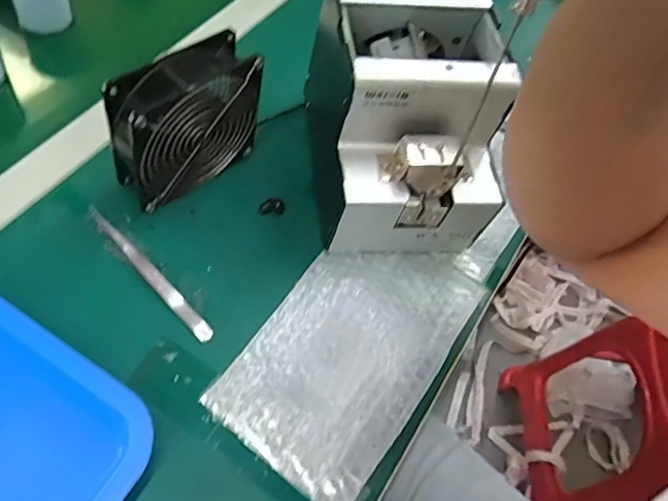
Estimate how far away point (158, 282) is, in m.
0.447
